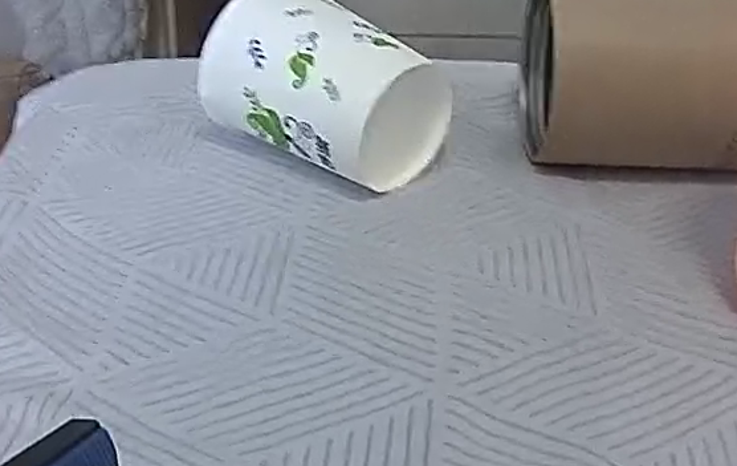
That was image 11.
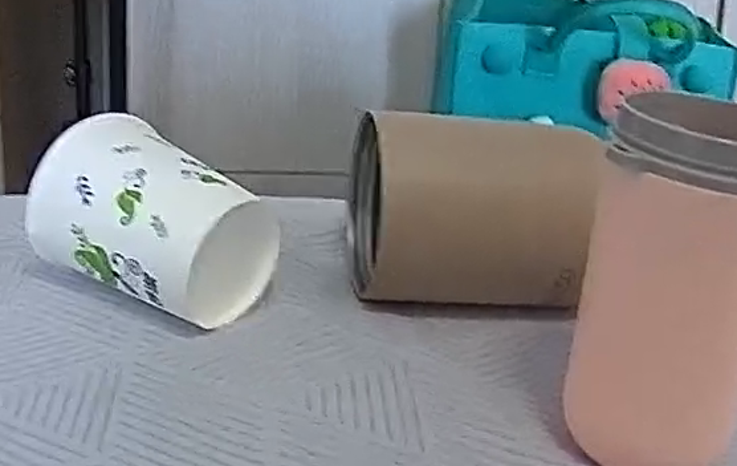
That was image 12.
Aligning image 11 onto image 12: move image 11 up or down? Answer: Down
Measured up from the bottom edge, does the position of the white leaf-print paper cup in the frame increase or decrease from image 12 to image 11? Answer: Increase
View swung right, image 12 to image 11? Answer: No
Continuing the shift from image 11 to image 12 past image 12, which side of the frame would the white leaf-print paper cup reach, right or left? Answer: Left
